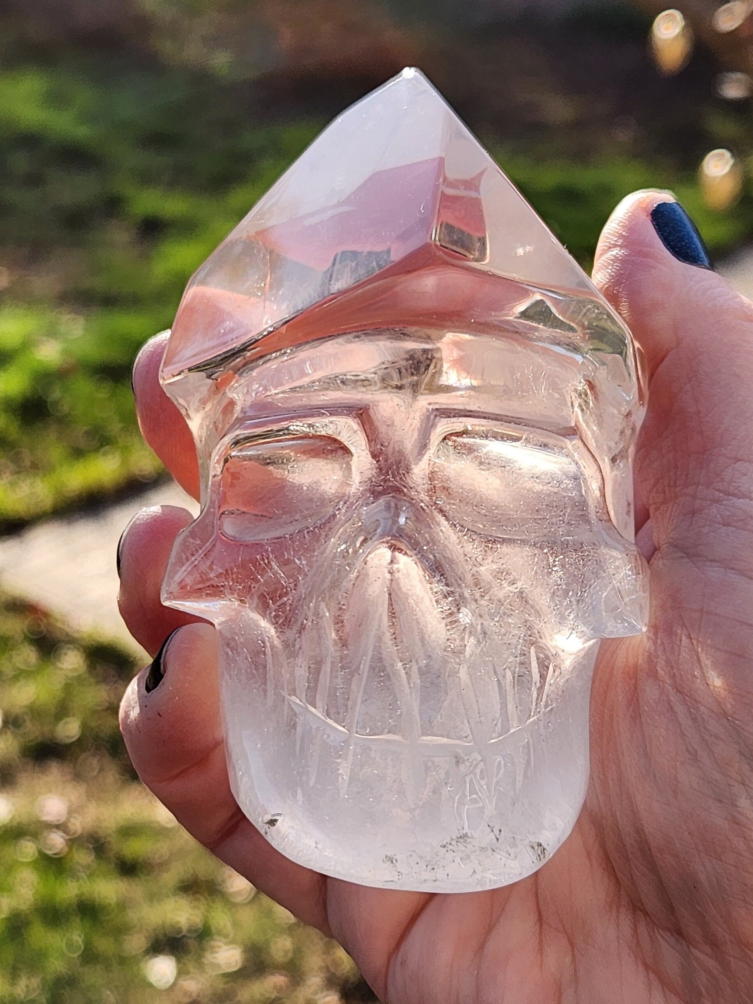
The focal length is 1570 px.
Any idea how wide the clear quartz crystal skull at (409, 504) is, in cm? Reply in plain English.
To fit around the clear quartz crystal skull at (409, 504), the fingers should spread 6.4 centimetres.
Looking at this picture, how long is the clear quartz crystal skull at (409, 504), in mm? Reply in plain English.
The estimate for the length of the clear quartz crystal skull at (409, 504) is 113 millimetres.
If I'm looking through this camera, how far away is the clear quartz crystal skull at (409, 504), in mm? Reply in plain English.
The z-distance from the camera to the clear quartz crystal skull at (409, 504) is 217 millimetres.
